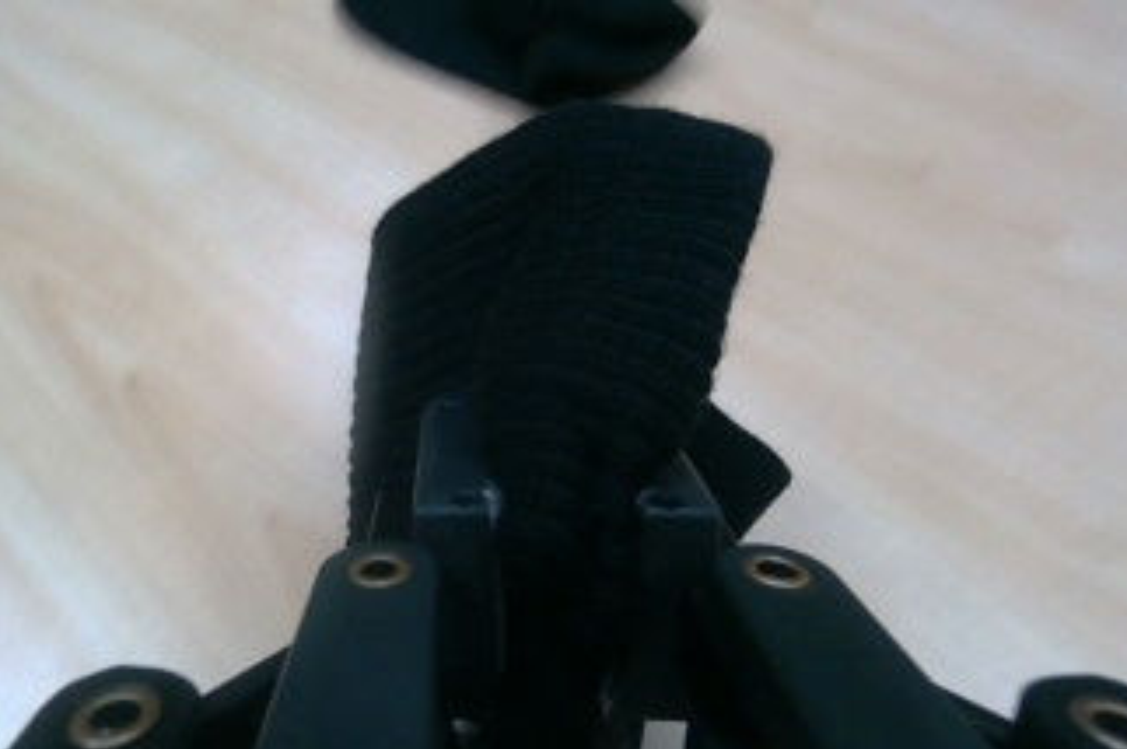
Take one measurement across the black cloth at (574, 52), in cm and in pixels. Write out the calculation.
Actual span ≈ 10.0 cm
Opposite edges: (400, 52), (680, 52)
Span in pixels = 680 − 400 = 280 px
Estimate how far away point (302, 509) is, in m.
0.181
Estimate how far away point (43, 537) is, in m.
0.177
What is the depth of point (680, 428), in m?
0.082
